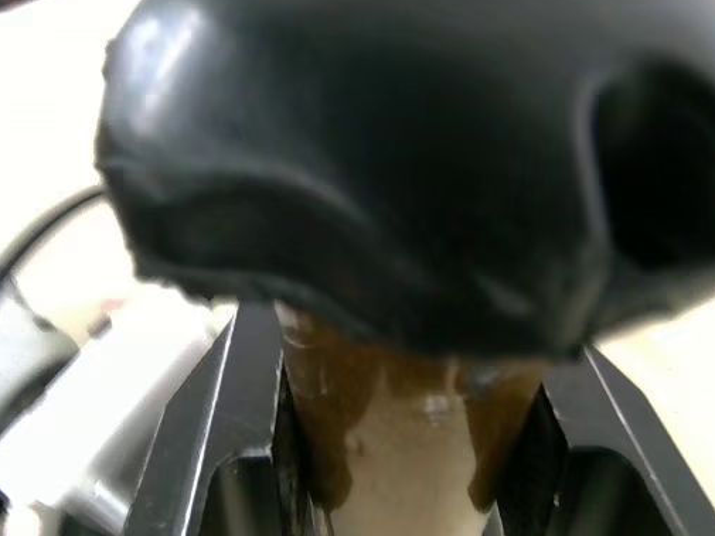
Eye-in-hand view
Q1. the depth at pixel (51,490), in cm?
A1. 11.5

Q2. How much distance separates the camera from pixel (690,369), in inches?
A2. 7.5

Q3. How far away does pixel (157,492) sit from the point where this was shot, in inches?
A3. 2.1

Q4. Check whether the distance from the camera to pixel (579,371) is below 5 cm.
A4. no

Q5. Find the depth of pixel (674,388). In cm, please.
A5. 18.7

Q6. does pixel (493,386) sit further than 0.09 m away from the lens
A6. no

